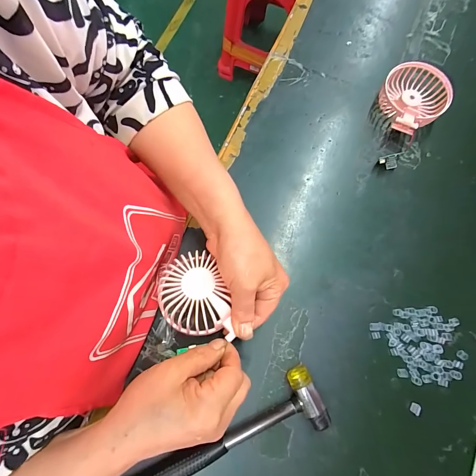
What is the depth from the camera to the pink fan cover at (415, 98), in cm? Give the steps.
Opposite edges: (383, 114), (443, 73)
True size across the line of sight ≈ 10.3 cm
Size in pixels = √((443 − 383)² + (114 − 73)²) = 73 px
Focal length ≈ 290 px
Depth = focal length × true size ÷ size in pixels = 290 × 10.3 ÷ 73 = 40.9 cm
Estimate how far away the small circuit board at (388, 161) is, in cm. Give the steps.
Opposite edges: (378, 159), (403, 153)
True size across the line of sight ≈ 3.5 cm
Size in pixels = √((403 − 378)² + (159 − 153)²) = 26 px
Depth = focal length × true size ÷ size in pixels = 290 × 3.5 ÷ 26 = 39.0 cm
